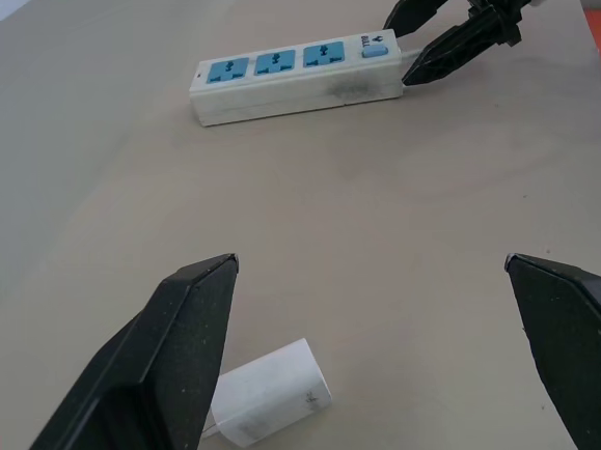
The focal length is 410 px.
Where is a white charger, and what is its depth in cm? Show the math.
Location: (269, 393)
Edges: (213, 421), (320, 370)
Size in the image = √((320 - 213)² + (421 - 370)²) = 119 px
Actual size ≈ 4.7 cm
Distance = focal length × actual size / size in the image = 410 × 4.7 / 119 = 16.2 cm
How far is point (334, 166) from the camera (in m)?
0.302
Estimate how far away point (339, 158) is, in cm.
30.6
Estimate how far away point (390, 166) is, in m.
0.292
